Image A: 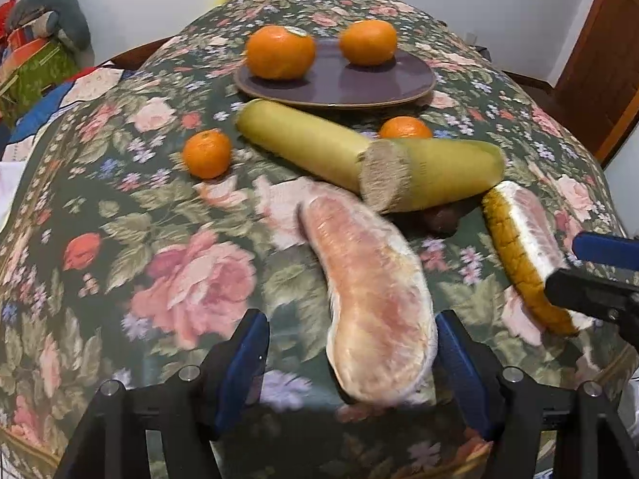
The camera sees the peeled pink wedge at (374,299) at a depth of 11 centimeters.
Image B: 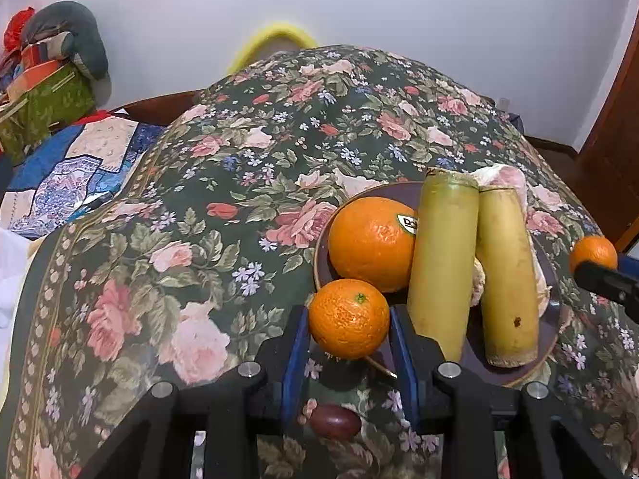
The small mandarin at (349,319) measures 3 centimeters across.
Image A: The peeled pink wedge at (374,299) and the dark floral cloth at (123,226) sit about 14 centimeters from each other.
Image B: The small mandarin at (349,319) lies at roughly 11 centimeters from the camera.
